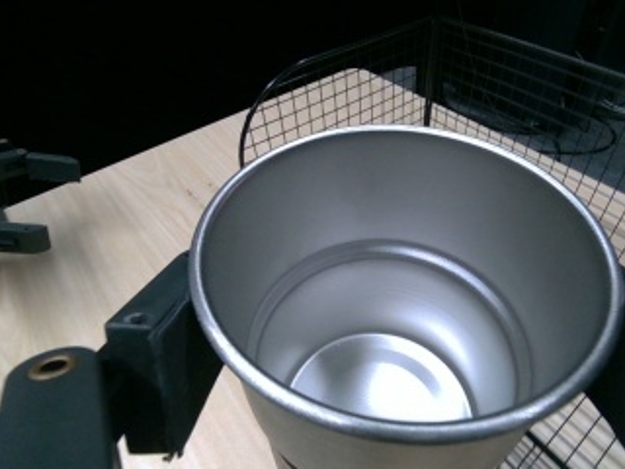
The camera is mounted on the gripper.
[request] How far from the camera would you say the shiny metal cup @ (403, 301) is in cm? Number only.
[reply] 13.2
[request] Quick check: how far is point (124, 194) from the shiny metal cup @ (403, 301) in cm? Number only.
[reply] 43.4
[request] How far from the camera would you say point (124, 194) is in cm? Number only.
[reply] 49.0
